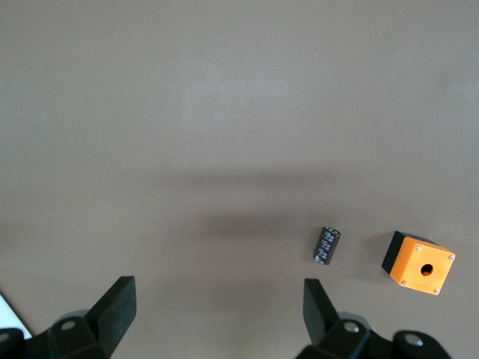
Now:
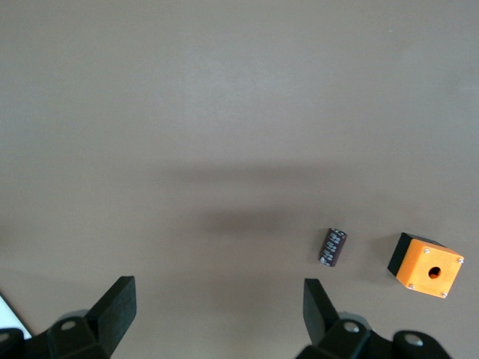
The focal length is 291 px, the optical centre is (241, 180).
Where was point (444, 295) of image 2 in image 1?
[437, 292]
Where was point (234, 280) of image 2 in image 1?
[230, 278]
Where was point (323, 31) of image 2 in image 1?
[315, 34]
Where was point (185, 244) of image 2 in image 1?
[182, 244]
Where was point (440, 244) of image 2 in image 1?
[432, 242]
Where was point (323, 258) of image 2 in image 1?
[318, 256]
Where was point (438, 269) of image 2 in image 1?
[430, 266]
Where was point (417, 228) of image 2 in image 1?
[409, 226]
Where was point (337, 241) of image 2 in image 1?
[331, 239]
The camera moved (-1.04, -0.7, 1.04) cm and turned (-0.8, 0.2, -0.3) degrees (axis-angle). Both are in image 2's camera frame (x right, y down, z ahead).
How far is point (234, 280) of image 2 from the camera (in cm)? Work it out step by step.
In image 1: (230, 278)
Lens distortion: small
Corrected for the turn = (230, 278) rotated by (0.8, -0.2, 0.3) degrees = (229, 273)
Disparity in y = 273 - 280 = -7 px, too small to triangulate
Depth ≈ 53.1 cm
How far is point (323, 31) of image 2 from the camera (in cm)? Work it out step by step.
In image 1: (315, 34)
Lens distortion: small
Corrected for the turn = (315, 34) rotated by (0.8, -0.2, 0.3) degrees = (315, 29)
Disparity in x = 315 - 323 = -8 px, too small to triangulate
Depth ≈ 45.1 cm
